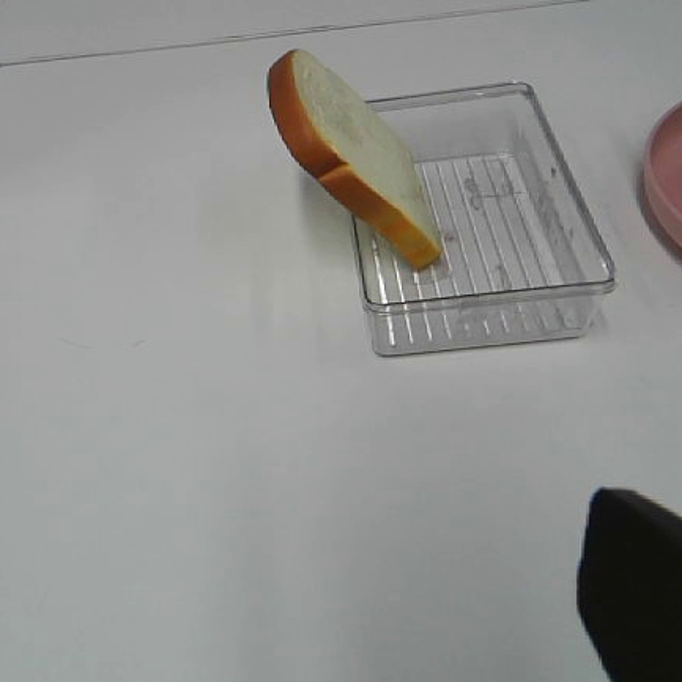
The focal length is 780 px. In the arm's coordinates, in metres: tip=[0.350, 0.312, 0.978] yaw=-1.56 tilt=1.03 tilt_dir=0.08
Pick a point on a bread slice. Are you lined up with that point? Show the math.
Bread slice: pixel (334, 134)
Where the gripper would land if it went straight down: below the image
Offset right in the image ~ 0.021 m
Offset up in the image ~ 0.308 m
Image right, in the arm's axes = (cos(yaw), sin(yaw)) = (cos(-1.56), sin(-1.56)) = (0.011, -1.000)
Image up, in the arm's axes = (-sin(yaw), cos(yaw)) = (1.000, 0.011)
Move = offset right * image right + offset up * image up = 0.021 * (0.011, -1.000) + 0.308 * (1.000, 0.011) = (0.308, -0.018) m
Target = tip + move = (0.350, 0.312) + (0.308, -0.018) = (0.658, 0.294) m
Distance to move = sqrt(0.308**2 + (-0.018)**2) = 0.309 m
Lined up (within 0.02 m)? 0.309 >= 0.02, so no
